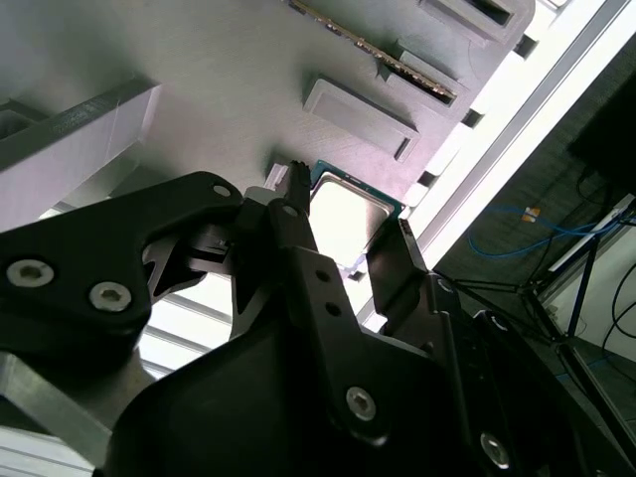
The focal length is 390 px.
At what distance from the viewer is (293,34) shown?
7.13 inches

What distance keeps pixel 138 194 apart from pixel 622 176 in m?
1.145

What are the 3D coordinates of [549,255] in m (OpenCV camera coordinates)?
(0.745, 0.063, 1.254)

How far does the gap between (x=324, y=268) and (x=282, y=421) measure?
38 millimetres

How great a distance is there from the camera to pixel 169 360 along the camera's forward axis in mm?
315

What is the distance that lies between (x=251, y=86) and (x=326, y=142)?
0.047 metres

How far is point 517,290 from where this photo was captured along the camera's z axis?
3.918ft

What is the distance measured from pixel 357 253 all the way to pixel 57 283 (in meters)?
0.114

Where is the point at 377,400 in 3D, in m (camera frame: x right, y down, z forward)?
(0.010, 0.028, 0.068)

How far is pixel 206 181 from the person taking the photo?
0.111 metres

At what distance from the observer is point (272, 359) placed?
0.073 metres

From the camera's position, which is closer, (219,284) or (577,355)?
(219,284)

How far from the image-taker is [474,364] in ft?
0.285

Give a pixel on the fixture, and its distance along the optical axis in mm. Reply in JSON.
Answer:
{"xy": [199, 59], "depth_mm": 188}

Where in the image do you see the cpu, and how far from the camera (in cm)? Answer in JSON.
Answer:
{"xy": [348, 204], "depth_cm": 15.0}

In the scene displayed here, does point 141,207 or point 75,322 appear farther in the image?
point 141,207

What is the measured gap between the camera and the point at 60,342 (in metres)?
0.062

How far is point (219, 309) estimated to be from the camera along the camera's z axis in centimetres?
28.5

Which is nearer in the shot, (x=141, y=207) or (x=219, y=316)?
(x=141, y=207)
